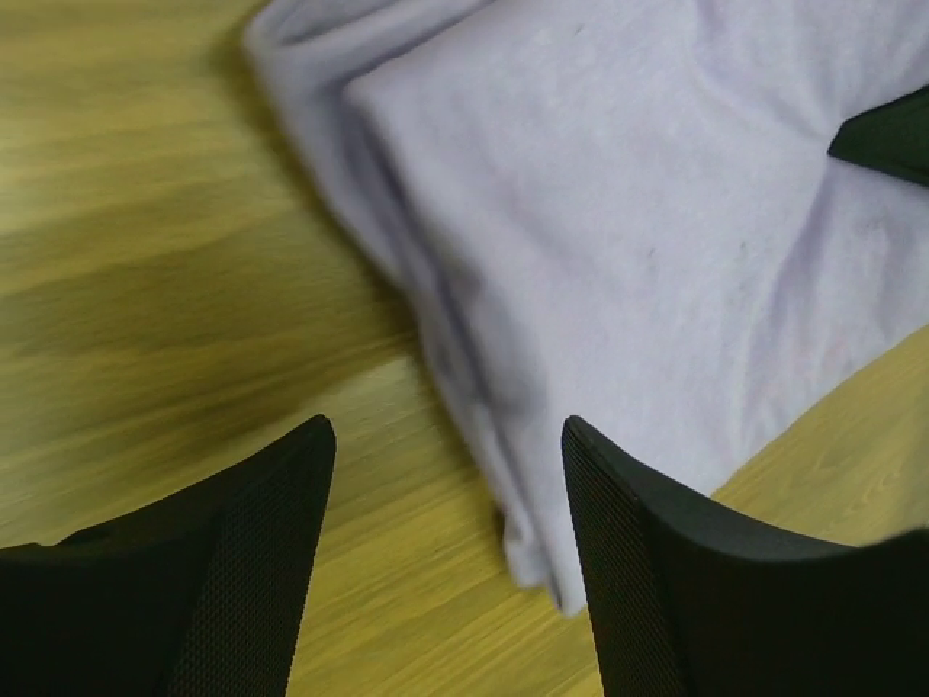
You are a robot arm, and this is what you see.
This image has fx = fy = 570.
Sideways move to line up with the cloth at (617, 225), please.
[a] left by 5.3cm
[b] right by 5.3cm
b
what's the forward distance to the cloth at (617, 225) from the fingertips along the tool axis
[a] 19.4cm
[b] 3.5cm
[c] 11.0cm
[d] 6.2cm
d
